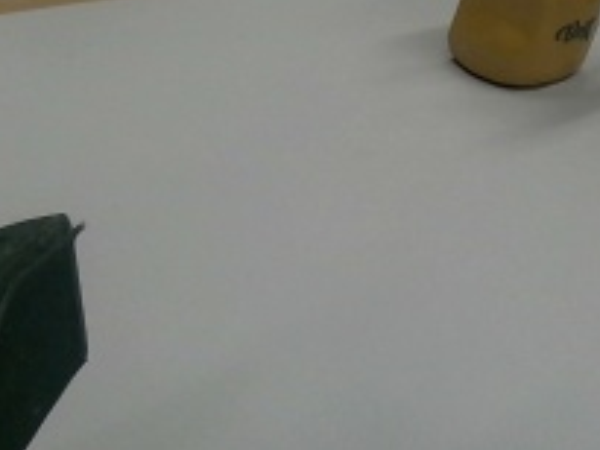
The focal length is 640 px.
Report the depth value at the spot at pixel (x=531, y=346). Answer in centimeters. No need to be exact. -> I'd estimate 20 centimeters.
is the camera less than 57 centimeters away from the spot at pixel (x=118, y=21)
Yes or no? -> Yes.
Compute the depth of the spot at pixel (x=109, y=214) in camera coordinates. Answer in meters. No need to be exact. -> It's about 0.24 meters away.
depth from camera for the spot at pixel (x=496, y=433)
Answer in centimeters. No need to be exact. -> The depth is 17 centimeters.
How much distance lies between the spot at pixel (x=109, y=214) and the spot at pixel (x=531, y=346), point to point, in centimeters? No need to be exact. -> Best guess: 16 centimeters.
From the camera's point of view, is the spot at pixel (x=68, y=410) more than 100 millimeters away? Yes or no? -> Yes.
